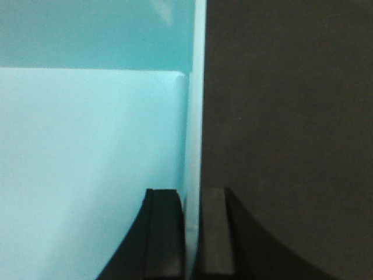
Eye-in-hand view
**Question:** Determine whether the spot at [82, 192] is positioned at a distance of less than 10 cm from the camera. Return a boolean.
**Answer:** False

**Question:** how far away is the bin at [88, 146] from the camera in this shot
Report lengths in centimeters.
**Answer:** 21.4 cm.

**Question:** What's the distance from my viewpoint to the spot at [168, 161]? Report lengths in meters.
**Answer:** 0.216 m.

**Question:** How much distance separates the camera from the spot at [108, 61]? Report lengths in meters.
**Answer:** 0.222 m.

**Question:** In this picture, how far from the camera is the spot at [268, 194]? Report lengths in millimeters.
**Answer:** 433 mm.

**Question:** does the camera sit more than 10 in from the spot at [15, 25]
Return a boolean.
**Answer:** False

